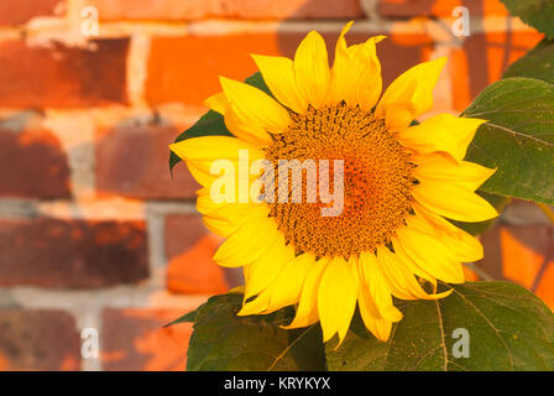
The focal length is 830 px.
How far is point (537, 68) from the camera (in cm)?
57.2
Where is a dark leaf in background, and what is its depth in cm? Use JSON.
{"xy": [251, 340], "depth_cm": 50.9}
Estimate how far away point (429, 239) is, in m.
0.48
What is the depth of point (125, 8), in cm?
75.4
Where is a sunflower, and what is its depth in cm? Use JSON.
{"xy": [374, 188], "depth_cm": 48.4}
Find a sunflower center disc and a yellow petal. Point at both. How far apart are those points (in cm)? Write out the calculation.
Sunflower center disc: pixel (361, 181), depth ~ 47.9 cm
Yellow petal: pixel (214, 149), depth ~ 48.1 cm
Gap in the image plane ~ 8.7 cm
Depth gap = 48.1 - 47.9 = 0.2 cm
Total distance = sqrt(gap in the image plane**2 + depth gap**2) = sqrt(8.7**2 + 0.2**2) = 8.7 cm
